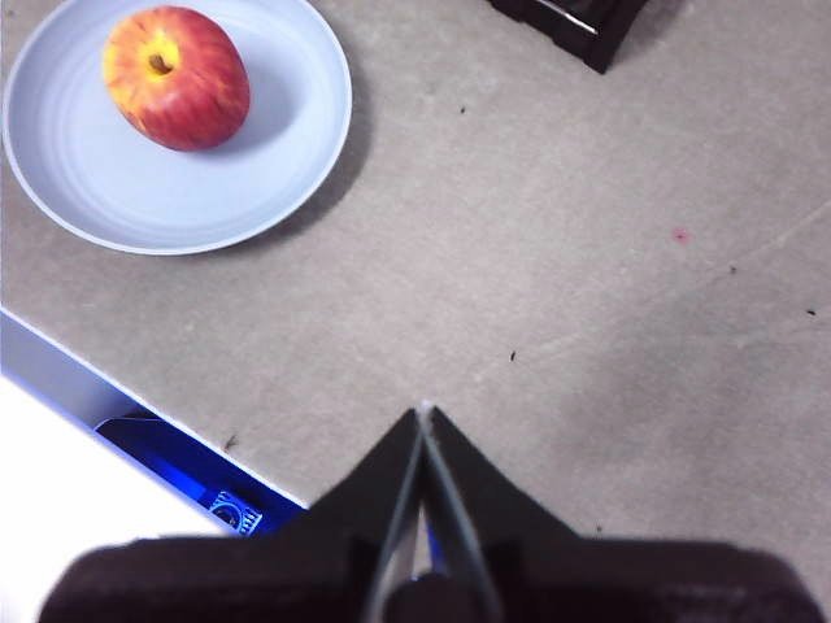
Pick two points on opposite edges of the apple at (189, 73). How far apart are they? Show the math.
Real size: about 6.6 cm
Edges: (117, 106), (236, 52)
Size in pixels = sqrt((236 - 117)^2 + (106 - 52)^2) = 131 px
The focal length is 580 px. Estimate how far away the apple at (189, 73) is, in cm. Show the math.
Distance = focal length * real size / size in pixels = 580 * 6.6 / 131 = 29.2 cm
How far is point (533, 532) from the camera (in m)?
0.08
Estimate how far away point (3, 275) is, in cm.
33.4
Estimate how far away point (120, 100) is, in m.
0.29
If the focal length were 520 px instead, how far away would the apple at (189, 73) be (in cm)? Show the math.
Distance = focal length * real size / size in pixels = 520 * 6.6 / 131 = 26.2 cm
